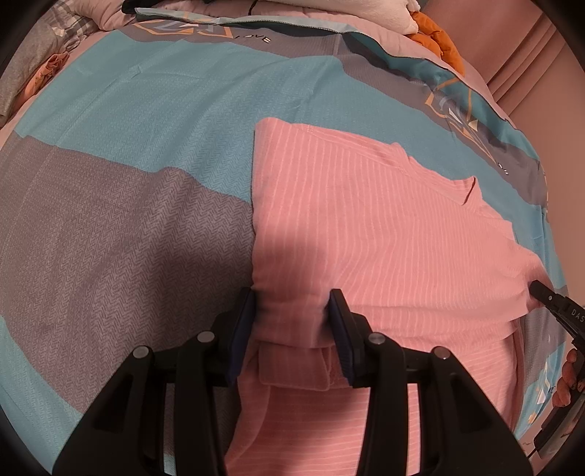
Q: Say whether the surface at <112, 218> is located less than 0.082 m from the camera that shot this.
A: Nope
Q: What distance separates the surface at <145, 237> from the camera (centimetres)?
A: 10.8 cm from the camera.
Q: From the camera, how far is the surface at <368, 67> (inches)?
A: Estimated at 11.3 in.
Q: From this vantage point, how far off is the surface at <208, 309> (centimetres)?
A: About 10.7 cm from the camera.
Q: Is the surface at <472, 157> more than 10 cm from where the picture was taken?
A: Yep
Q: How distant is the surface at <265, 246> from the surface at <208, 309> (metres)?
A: Around 0.045 m, point to point.
